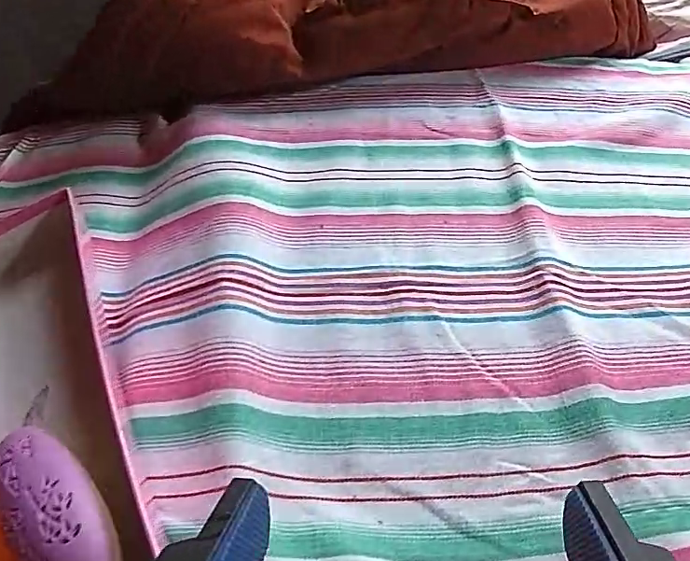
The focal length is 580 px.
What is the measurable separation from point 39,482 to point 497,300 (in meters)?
0.19

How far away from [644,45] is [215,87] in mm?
372

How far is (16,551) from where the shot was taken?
148mm

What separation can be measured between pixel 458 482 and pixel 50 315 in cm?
20.0

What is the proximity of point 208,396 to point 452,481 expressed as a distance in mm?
93

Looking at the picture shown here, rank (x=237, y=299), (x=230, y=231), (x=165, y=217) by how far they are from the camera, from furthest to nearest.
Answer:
(x=165, y=217) > (x=230, y=231) > (x=237, y=299)

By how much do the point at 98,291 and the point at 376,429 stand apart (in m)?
0.16

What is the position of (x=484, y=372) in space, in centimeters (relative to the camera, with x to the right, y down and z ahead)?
(5.4, 3.5, 21.4)

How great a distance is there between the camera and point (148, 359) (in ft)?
0.75

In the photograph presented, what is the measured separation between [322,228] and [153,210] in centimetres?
10.0

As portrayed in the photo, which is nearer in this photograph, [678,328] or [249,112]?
[678,328]

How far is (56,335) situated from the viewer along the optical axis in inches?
9.46

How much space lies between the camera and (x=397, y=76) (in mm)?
390

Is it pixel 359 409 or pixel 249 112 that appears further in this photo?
pixel 249 112

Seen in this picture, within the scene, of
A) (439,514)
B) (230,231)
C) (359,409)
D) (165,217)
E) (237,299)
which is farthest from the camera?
(165,217)

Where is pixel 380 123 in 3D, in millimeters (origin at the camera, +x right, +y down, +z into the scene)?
(21, -97, 345)

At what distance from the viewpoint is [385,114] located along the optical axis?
354 millimetres

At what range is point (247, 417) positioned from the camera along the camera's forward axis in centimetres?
19.6

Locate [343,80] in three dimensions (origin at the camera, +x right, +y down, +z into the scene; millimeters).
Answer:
(-3, -141, 387)

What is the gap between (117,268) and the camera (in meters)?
0.28

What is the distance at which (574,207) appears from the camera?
0.28 m

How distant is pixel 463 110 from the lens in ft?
1.16

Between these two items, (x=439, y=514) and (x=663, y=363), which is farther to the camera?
(x=663, y=363)
